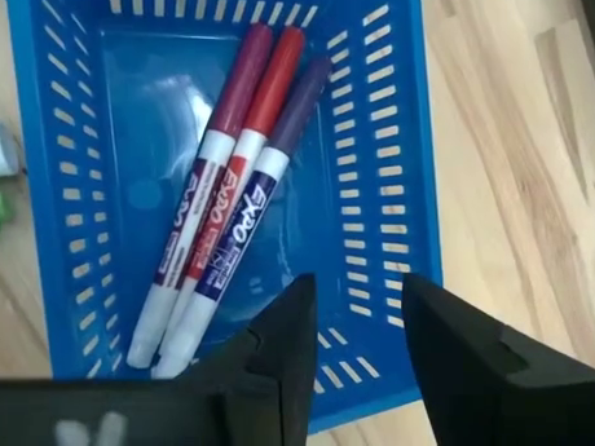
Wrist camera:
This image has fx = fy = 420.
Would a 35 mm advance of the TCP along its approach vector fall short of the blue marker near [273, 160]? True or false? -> True
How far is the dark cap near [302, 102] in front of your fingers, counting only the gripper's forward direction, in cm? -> About 7.7 cm, forward only.
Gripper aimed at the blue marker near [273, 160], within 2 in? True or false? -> True
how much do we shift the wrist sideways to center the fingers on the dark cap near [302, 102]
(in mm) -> For the dark cap near [302, 102]: 18 mm to the left.
